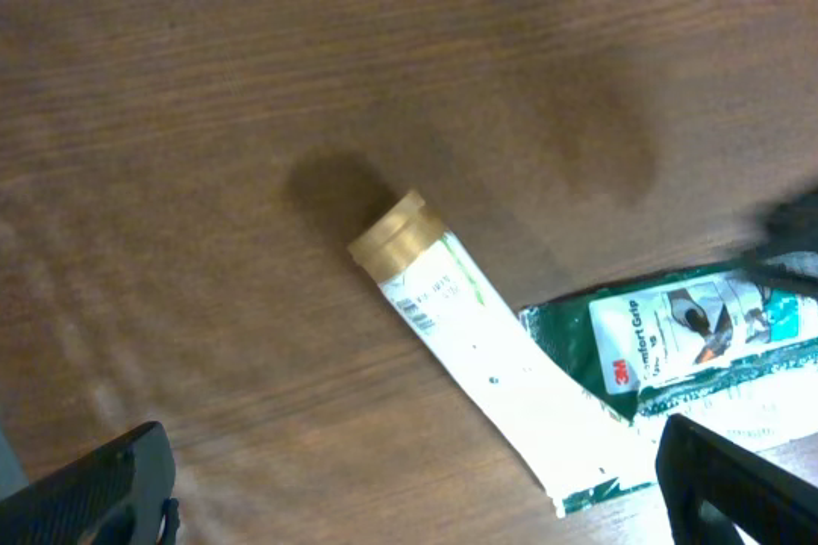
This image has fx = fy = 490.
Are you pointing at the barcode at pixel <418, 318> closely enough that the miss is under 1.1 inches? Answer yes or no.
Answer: No.
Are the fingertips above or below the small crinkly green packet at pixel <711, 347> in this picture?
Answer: Below.
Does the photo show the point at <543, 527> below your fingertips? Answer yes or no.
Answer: Yes.
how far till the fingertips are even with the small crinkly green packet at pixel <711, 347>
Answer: 7.5 inches.
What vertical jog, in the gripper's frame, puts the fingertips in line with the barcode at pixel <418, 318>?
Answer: Down 2.3 inches.
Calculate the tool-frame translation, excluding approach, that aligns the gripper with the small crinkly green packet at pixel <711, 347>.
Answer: Right 7.4 inches, down 4.3 inches.
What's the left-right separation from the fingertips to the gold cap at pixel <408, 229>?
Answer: Left 0.2 inches.
